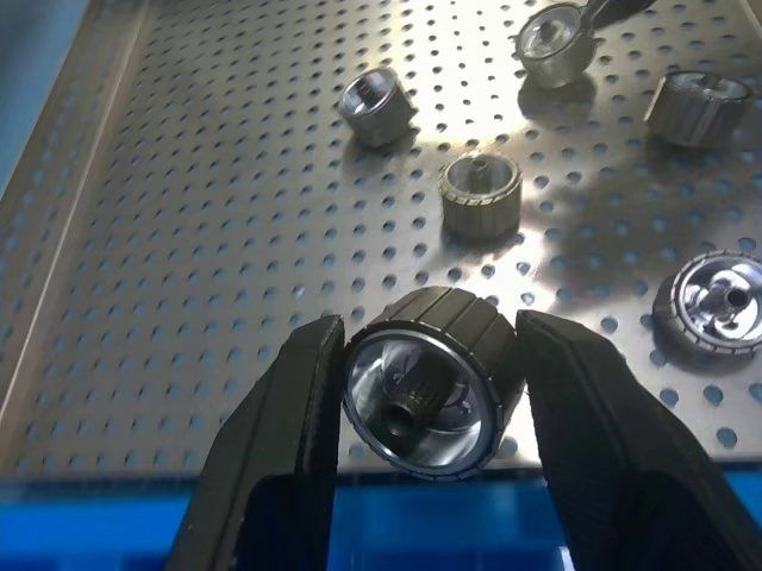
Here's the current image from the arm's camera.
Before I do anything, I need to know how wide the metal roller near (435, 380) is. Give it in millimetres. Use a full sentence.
The true width of the metal roller near (435, 380) is 33 mm.
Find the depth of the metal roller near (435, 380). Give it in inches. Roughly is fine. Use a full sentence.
The camera sees the metal roller near (435, 380) at a depth of 4 in.
